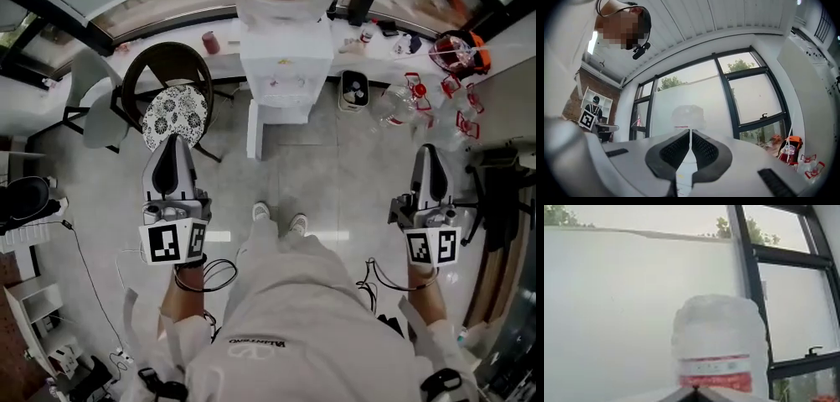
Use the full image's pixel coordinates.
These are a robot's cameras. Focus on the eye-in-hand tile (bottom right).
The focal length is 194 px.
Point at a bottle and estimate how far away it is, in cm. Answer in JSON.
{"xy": [718, 340], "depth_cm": 46.2}
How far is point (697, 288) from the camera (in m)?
1.204
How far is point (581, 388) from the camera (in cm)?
88.1
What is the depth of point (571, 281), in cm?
104.2
